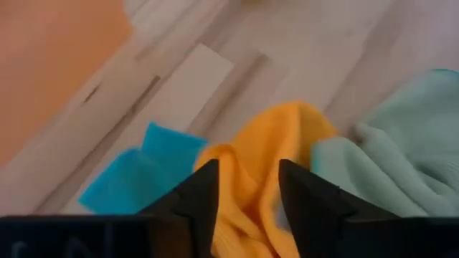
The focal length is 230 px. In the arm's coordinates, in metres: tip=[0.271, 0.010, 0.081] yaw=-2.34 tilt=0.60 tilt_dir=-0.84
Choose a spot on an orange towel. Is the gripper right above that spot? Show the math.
Orange towel: at (247, 179)
Spot straight below the gripper: (242, 178)
Error right in the image ≈ 0.004 m
Error up in the image ≈ 0.000 m
Image right, in the arm's axes = (cos(yaw), sin(yaw)) = (cos(-2.34), sin(-2.34)) = (-0.696, -0.718)
Image up, in the arm's axes = (-sin(yaw), cos(yaw)) = (0.718, -0.696)
Move = error right · image right + error up · image up = 0.004 · (-0.696, -0.718) + 0.000 · (0.718, -0.696) = (-0.003, -0.003) m
Target = tip + move = (0.271, 0.010) + (-0.003, -0.003) = (0.268, 0.007) m
Distance to move = √((-0.003)² + (-0.003)²) = 0.004 m
Lined up (within 0.02 m)? 0.004 < 0.02, so yes
